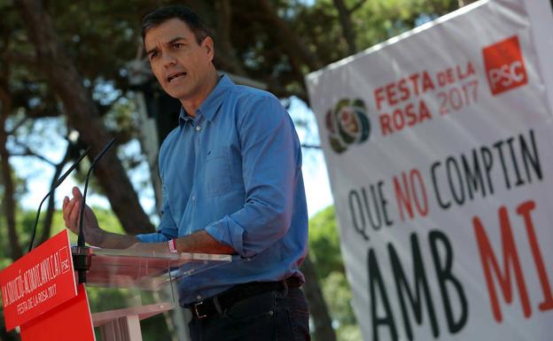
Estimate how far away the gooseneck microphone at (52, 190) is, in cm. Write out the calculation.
Edges: (88, 148), (28, 250)
Actual span across the line of sight ≈ 27.4 cm
Span in the image = √((88 - 28)² + (250 - 148)²) = 118 px
Focal length ≈ 2030 px
Distance = focal length · actual span / span in the image = 2030 · 27.4 / 118 = 471.4 cm
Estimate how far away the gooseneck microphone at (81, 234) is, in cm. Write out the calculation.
Edges: (110, 139), (80, 283)
Actual span across the line of sight ≈ 31.0 cm
Span in the image = √((110 - 80)² + (283 - 139)²) = 147 px
Distance = focal length · actual span / span in the image = 2030 · 31.0 / 147 = 428.1 cm
